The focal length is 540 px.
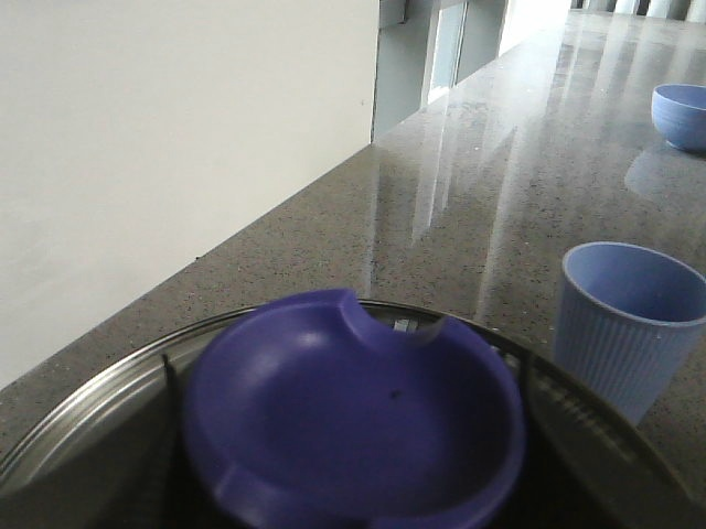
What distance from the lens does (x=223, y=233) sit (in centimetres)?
51.8

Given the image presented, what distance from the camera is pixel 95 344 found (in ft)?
1.246

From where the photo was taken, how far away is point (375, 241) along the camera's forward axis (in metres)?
0.533

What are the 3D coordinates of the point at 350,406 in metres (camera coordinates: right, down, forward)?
(-0.001, 0.027, 0.091)

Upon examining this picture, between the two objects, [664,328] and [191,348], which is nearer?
[191,348]

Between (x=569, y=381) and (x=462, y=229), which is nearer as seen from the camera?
(x=569, y=381)

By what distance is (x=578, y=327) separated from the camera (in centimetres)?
30.0

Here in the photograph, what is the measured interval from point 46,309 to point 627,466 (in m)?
0.365

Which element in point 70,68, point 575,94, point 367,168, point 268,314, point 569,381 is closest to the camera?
point 268,314

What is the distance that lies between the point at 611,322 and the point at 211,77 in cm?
34.3

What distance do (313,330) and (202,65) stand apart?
1.249 feet

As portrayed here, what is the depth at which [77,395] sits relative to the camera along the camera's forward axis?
16.1 cm

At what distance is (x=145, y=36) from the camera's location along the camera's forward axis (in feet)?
1.230

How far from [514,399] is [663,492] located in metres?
0.024

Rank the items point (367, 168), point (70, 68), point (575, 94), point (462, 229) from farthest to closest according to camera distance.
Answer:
point (575, 94) → point (367, 168) → point (462, 229) → point (70, 68)

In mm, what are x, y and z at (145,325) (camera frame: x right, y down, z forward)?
(-152, 61, 399)

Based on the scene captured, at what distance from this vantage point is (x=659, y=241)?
0.564 meters

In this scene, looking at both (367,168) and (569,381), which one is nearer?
(569,381)

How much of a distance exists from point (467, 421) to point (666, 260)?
0.282 m

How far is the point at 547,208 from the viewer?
618 mm

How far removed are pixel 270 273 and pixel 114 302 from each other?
0.125 meters

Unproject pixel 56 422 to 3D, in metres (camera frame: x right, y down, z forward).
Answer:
(-0.084, 0.051, 0.155)

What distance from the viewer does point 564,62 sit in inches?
50.33
